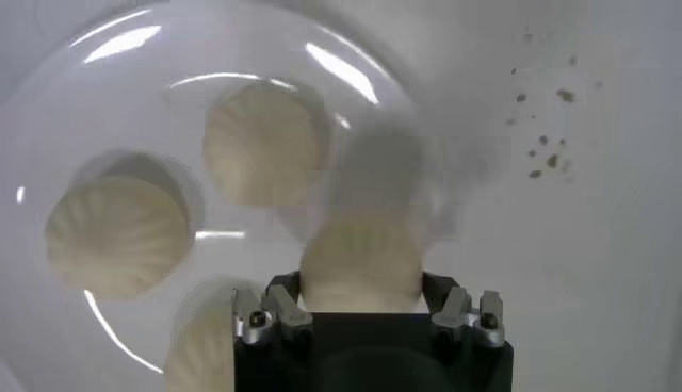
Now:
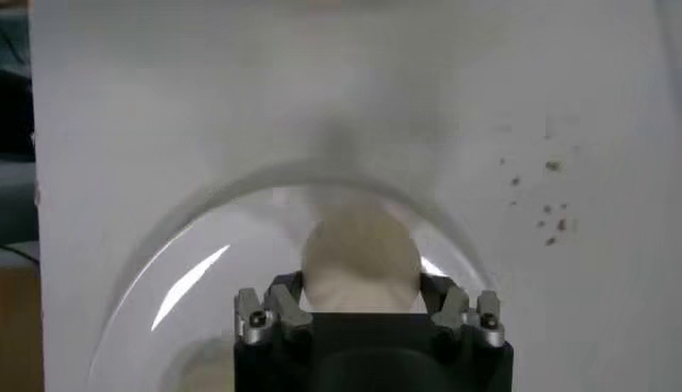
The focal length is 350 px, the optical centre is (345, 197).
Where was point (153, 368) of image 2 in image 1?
[68, 167]
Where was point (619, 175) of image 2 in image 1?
[635, 128]
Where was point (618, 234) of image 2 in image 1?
[608, 190]
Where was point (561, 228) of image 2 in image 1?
[551, 164]
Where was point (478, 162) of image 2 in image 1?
[488, 63]
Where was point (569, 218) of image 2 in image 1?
[563, 157]
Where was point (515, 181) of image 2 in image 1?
[520, 98]
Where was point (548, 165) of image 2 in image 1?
[562, 92]
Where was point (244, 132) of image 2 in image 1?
out of view
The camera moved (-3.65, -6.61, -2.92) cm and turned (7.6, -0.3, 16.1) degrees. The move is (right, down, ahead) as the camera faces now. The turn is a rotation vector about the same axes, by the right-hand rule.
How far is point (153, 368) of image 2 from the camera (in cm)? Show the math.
Match in image 1: (68, 167)
Lens distortion: small
Corrected for the turn = (68, 167) rotated by (-7.6, 0.3, -16.1) degrees = (77, 291)
Parallax in y = 291 - 368 = -77 px
Pixels from centre = 291 - 197 = 94 px
Depth = (focal length · move down - pixels from centre · move ahead) / parallax = (350 · (-6.61) - 94 · (-2.92)) / (-77) = (-2313.5 - (-274.48)) / (-77) = -2039.02 / (-77) = 26.5 cm
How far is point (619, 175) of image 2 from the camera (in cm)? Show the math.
Match in image 1: (635, 128)
Lens distortion: small
Corrected for the turn = (635, 128) rotated by (-7.6, 0.3, -16.1) degrees = (606, 99)
Parallax in y = 99 - 175 = -76 px
Pixels from centre = 99 - 197 = -98 px
Depth = (focal length · move down - pixels from centre · move ahead) / parallax = (350 · (-6.61) - (-98) · (-2.92)) / (-76) = (-2313.5 - 286.16) / (-76) = -2599.66 / (-76) = 34.2 cm
